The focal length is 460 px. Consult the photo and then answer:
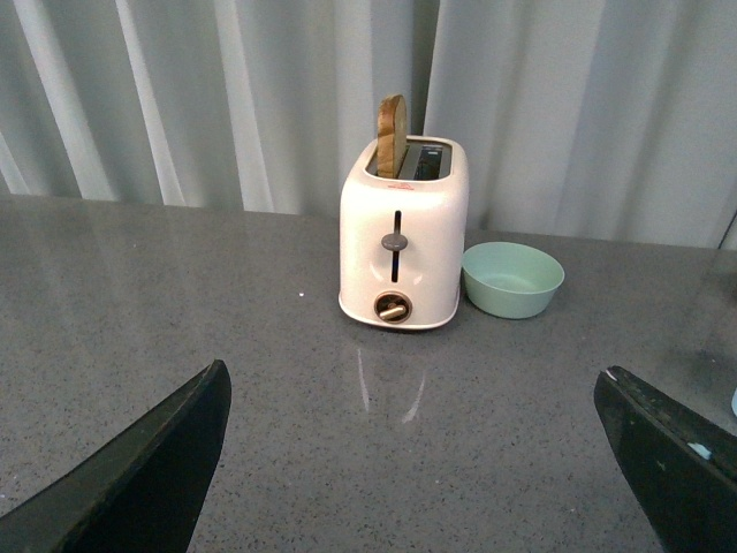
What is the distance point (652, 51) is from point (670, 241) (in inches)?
11.40

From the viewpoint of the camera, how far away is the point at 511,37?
0.597m

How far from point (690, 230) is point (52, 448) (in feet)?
2.792

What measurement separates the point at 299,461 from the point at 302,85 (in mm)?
544

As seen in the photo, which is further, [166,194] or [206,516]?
[166,194]

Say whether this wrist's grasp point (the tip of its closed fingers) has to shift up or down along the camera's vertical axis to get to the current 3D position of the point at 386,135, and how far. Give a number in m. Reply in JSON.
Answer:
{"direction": "up", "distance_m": 0.174}

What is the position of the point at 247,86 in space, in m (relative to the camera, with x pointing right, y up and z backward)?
(-0.174, 0.281, -0.656)

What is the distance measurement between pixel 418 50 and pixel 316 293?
0.360m

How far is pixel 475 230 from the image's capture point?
75.4 cm

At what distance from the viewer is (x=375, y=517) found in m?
0.326

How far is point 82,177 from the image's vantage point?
809 millimetres

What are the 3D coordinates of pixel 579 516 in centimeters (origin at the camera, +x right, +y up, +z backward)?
(15.2, -16.8, -32.8)

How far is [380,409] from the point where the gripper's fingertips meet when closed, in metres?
0.325

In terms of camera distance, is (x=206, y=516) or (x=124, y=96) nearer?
(x=206, y=516)

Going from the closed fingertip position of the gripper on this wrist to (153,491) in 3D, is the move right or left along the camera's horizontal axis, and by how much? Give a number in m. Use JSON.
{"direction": "left", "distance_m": 0.043}

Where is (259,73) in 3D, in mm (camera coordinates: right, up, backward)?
(-153, 297, -647)

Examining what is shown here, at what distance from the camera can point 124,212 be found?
2.611 feet

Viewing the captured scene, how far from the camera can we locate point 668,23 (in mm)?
565

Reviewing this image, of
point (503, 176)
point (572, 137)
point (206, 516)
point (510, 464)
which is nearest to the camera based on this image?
point (206, 516)

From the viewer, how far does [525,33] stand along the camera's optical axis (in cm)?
59.0

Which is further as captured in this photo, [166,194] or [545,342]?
[166,194]

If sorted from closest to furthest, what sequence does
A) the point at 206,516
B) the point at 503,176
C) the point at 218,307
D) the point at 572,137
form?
the point at 206,516
the point at 218,307
the point at 572,137
the point at 503,176

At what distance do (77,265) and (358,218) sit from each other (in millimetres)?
441

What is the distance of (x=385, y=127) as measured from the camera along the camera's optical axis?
18.59 inches

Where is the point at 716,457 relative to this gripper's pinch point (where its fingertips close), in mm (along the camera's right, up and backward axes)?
(45, -6, 31)

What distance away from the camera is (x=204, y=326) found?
20.32 inches

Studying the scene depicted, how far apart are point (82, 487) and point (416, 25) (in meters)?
0.665
